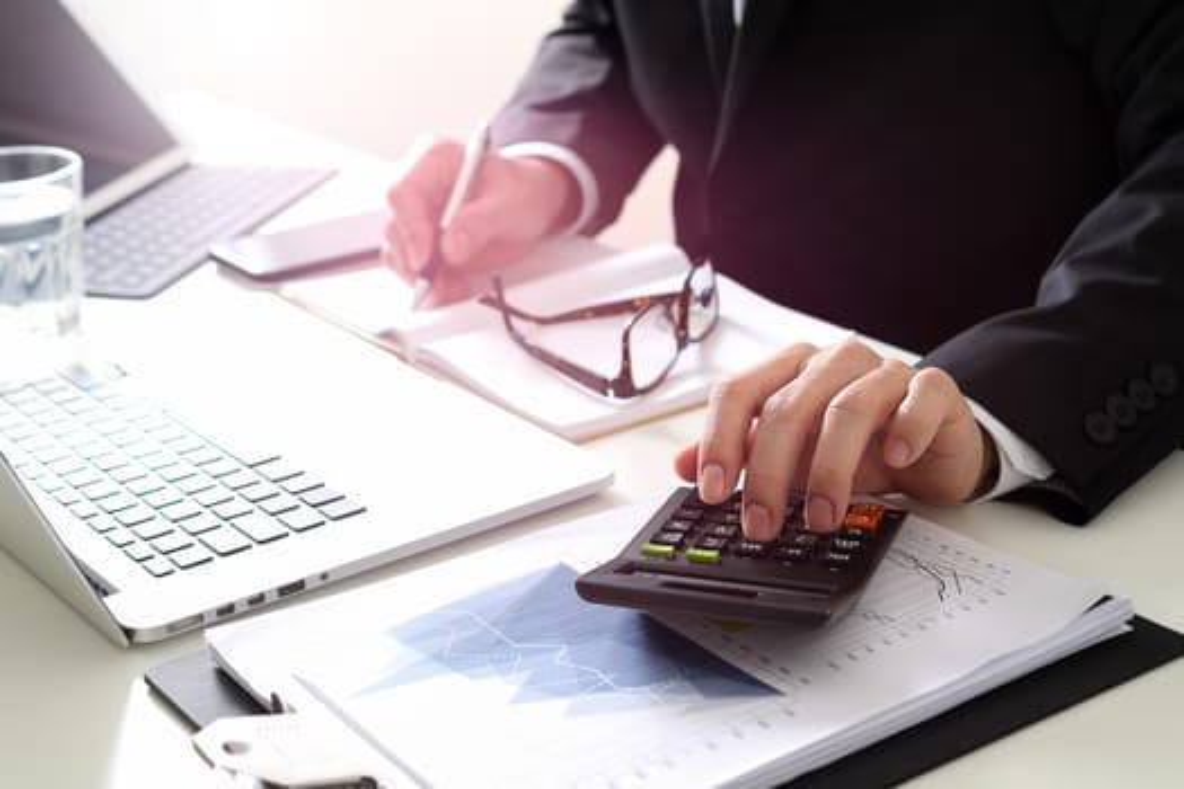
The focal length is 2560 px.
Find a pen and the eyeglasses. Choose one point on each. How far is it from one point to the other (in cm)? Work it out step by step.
Pen: pixel (452, 206), depth ≈ 142.7 cm
Eyeglasses: pixel (637, 334), depth ≈ 131.3 cm
Offset in the image plane ≈ 12.5 cm
Depth offset = 142.7 − 131.3 = 11.4 cm
Total distance = √(offset in the image plane² + depth offset²) = √(12.5² + 11.4²) = 16.9 cm
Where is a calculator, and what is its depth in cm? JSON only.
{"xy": [745, 566], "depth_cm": 102.7}
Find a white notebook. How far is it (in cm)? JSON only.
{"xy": [562, 289], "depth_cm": 138.0}
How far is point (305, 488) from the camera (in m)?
1.130
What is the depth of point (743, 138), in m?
1.544
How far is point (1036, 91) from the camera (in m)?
1.424
